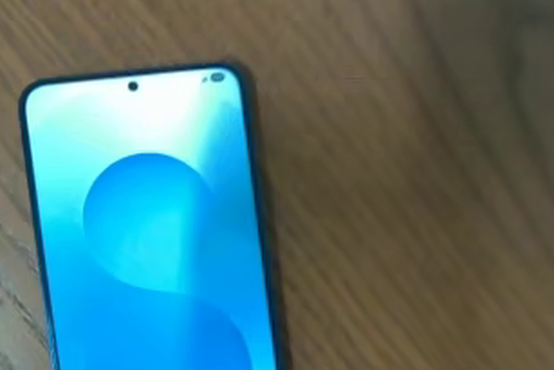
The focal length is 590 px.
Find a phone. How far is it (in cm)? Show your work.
Pixel: (139, 147)
Edge pixels: (48, 317), (270, 291)
Size in pixels = √((270 - 48)² + (317 - 291)²) = 224 px
True size ≈ 7.6 cm
Depth = focal length × true size / size in pixels = 590 × 7.6 / 224 = 20.0 cm
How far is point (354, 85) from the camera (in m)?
0.222
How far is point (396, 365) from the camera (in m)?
0.224
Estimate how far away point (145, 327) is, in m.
0.201
